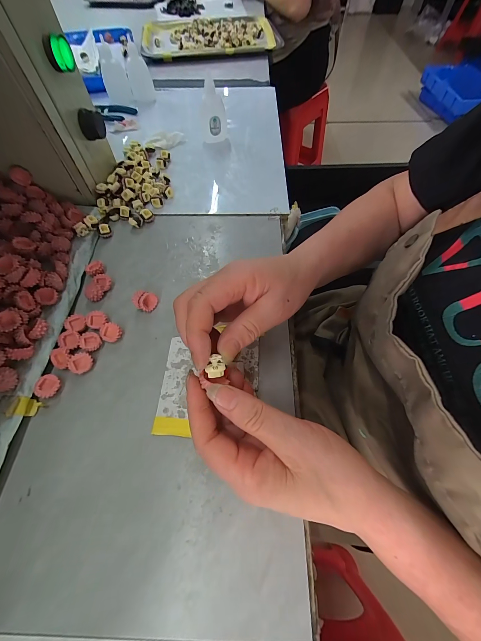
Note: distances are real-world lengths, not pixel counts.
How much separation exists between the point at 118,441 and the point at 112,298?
0.156 metres

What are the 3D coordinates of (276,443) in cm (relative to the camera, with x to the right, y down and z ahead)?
(2.2, 7.6, 16.1)

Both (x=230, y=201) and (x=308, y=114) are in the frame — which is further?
(x=308, y=114)

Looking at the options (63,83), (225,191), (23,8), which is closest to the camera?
(23,8)

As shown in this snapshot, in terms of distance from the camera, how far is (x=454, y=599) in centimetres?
15.2

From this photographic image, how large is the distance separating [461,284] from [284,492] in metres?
0.189

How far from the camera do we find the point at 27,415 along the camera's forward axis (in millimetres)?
234

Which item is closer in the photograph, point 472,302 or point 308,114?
point 472,302

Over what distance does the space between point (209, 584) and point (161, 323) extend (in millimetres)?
215

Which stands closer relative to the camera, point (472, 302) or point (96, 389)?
point (472, 302)

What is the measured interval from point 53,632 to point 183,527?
96 mm

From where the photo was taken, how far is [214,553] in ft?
0.618

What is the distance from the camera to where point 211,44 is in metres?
0.638

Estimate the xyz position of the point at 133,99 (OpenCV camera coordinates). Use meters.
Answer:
(-0.214, -0.444, 0.526)

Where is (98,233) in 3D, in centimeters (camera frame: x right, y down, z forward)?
(-18.4, -11.3, 33.8)

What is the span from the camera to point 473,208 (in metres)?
0.180

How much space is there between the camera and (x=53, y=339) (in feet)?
0.862

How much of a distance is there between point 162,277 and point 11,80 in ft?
0.717

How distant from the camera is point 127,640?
169 millimetres

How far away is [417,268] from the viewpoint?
0.629 feet

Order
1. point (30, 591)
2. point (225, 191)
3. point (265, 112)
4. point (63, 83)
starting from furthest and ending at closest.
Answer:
1. point (265, 112)
2. point (225, 191)
3. point (63, 83)
4. point (30, 591)

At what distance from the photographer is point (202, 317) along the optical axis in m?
0.173

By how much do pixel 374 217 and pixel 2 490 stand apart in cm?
42.6
